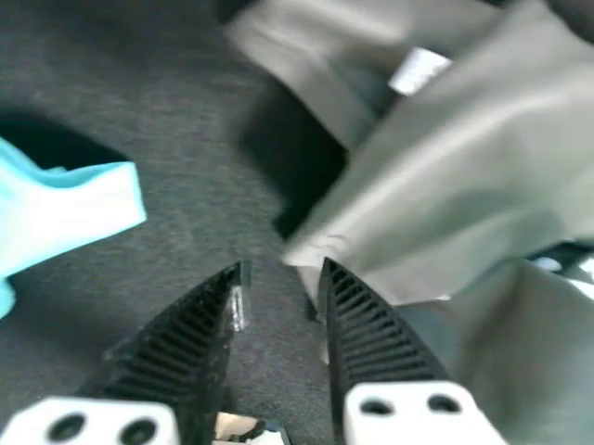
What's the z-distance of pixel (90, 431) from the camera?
2.7 inches

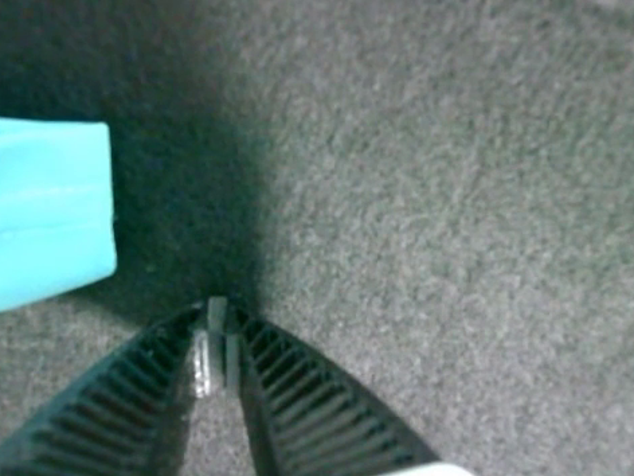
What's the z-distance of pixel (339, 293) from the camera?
6.1 inches

